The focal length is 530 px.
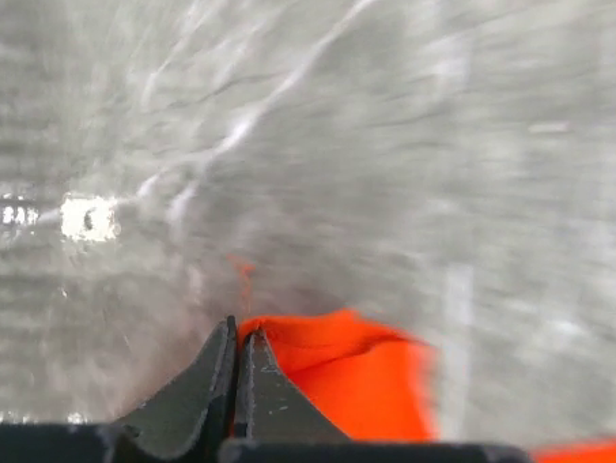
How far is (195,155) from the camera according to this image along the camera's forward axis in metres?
0.230

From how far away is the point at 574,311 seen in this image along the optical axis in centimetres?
29.1

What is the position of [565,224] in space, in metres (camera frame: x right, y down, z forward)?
(0.133, -0.003, 0.287)

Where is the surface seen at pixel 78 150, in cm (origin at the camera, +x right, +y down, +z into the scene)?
(-9.5, -3.4, 21.6)

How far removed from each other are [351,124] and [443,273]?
8.5 centimetres

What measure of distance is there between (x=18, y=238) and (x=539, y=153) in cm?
24.9

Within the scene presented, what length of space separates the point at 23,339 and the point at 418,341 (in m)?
0.181

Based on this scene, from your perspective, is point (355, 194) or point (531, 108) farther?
point (531, 108)

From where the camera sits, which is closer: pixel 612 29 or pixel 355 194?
pixel 355 194

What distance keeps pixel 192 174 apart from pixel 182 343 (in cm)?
7.4

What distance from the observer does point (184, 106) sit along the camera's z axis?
228 mm

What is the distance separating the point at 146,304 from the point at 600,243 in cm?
23.7

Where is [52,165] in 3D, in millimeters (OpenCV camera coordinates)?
(-105, -27, 213)

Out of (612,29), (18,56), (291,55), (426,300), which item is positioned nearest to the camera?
(18,56)

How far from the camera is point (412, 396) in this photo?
0.262m

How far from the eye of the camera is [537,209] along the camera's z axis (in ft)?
0.925

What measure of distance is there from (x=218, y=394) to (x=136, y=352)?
14.7cm

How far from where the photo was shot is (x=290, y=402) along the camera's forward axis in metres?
0.089

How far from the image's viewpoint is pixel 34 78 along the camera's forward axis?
21.0 centimetres

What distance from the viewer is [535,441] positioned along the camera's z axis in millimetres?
287

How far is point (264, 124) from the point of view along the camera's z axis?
0.783 ft

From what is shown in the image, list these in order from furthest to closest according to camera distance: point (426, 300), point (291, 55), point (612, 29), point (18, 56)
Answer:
point (612, 29), point (426, 300), point (291, 55), point (18, 56)

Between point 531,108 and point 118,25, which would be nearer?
point 118,25
